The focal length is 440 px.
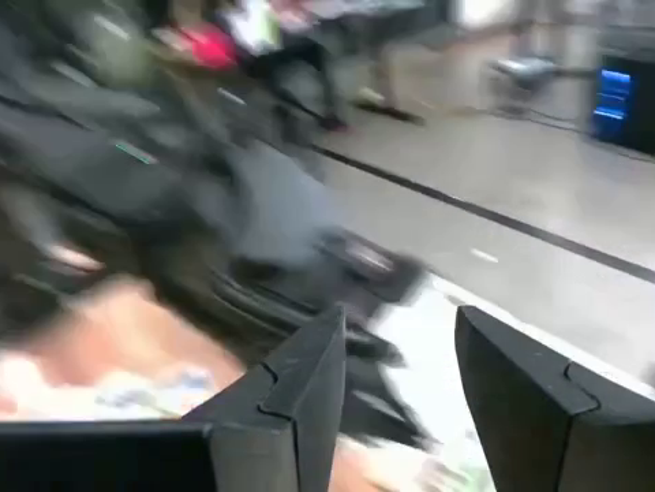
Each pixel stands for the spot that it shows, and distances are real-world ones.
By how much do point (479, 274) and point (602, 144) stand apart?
1431 mm

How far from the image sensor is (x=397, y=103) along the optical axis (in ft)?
11.568

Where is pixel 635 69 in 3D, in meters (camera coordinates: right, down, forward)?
(1.649, -0.949, 2.210)

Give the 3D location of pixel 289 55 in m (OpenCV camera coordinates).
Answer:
(-0.231, -1.203, 2.804)

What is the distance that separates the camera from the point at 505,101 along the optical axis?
10.555 feet

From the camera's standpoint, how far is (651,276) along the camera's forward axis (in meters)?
1.604

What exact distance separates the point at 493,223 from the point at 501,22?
3.465 metres

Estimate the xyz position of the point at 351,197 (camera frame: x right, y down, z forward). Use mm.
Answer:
(141, -275, 2500)

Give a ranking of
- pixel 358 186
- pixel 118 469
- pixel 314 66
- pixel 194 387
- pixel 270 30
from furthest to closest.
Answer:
1. pixel 314 66
2. pixel 358 186
3. pixel 270 30
4. pixel 194 387
5. pixel 118 469

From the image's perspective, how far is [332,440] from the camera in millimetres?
86

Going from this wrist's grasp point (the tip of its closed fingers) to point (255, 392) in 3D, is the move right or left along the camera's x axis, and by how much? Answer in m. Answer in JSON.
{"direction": "left", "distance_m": 0.030}

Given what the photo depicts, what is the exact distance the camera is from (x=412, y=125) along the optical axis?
319.2 centimetres

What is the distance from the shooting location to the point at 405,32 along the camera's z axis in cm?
440.3

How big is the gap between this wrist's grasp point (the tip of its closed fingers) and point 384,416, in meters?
0.192

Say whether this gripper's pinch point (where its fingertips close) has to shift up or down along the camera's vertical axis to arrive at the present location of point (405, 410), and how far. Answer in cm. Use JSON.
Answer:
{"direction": "down", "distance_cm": 8.9}

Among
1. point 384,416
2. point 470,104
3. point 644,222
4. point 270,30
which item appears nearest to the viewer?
point 384,416

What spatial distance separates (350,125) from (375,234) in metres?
1.500

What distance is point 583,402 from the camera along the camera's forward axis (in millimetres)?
57

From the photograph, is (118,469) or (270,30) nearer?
(118,469)

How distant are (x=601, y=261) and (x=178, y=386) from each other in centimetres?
177.2

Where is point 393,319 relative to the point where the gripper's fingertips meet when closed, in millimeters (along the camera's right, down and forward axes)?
(58, 67, 404)

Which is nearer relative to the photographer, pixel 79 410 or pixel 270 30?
pixel 79 410

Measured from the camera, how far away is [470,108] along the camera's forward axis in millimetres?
3237

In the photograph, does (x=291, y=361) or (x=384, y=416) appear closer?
(x=291, y=361)

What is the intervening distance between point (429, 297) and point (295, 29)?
93.26 inches

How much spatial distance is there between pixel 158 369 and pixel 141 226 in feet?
1.244

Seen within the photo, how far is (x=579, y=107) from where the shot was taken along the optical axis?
288.9 cm
